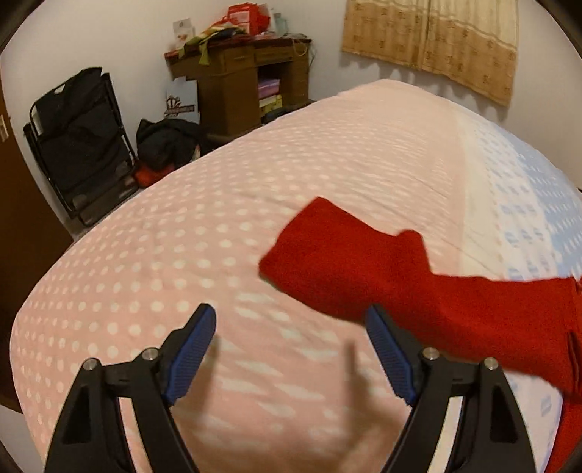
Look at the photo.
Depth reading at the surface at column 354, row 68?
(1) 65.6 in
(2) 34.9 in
1

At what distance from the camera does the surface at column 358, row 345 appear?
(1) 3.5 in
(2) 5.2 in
2

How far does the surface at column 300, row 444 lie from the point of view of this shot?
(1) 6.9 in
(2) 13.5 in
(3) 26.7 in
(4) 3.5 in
4

